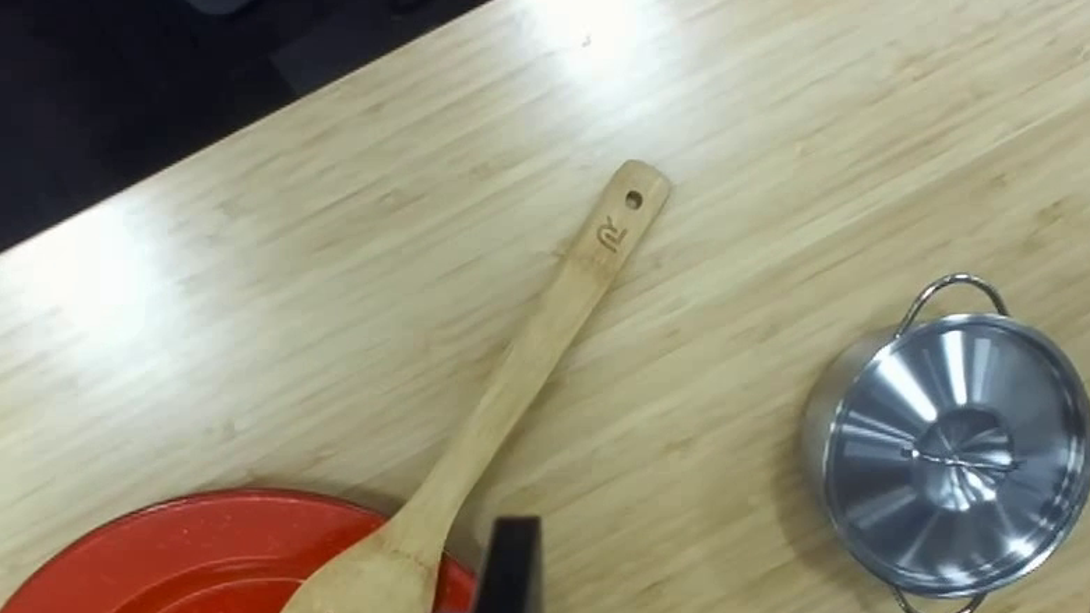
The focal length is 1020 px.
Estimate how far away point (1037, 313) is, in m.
0.480
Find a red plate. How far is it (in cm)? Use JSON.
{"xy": [143, 610], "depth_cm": 43.8}
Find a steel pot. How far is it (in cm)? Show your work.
Pixel: (949, 418)
Opposite edges: (840, 538), (1067, 359)
Span in pixels = sqrt((1067 - 840)**2 + (538 - 359)**2) = 289 px
Physical span ~ 12.0 cm
Depth = focal length * physical span / span in pixels = 1020 * 12.0 / 289 = 42.4 cm
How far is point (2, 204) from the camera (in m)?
1.195
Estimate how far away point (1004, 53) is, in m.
0.454
